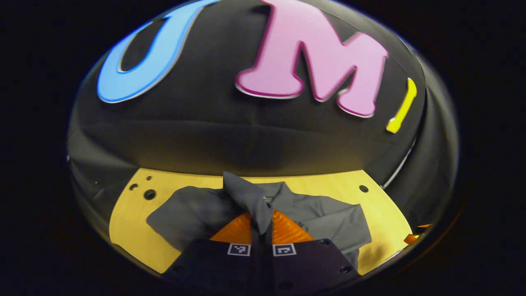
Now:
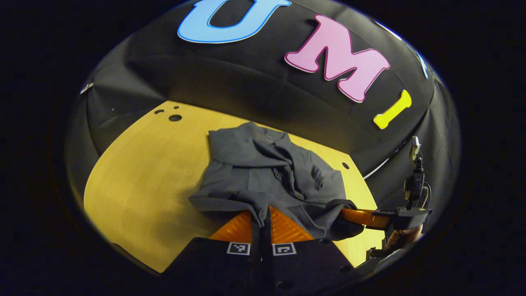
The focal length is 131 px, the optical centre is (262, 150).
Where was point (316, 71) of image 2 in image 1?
[301, 92]
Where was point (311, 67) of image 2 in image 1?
[289, 88]
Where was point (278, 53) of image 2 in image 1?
[226, 79]
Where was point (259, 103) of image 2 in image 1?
[235, 159]
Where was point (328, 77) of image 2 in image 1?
[321, 96]
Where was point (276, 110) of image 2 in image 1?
[261, 161]
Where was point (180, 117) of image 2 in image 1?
[154, 193]
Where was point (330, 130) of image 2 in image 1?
[338, 159]
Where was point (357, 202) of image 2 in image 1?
[384, 233]
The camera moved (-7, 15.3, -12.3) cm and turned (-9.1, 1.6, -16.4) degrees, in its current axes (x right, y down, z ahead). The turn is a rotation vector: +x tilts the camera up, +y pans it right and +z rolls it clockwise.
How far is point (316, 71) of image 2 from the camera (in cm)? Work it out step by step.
In image 1: (301, 92)
Lens distortion: too large to triangulate
Depth by eye ≈ 32.1 cm
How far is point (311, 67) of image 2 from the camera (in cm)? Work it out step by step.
In image 1: (289, 88)
Lens distortion: too large to triangulate
Depth by eye ≈ 31.2 cm
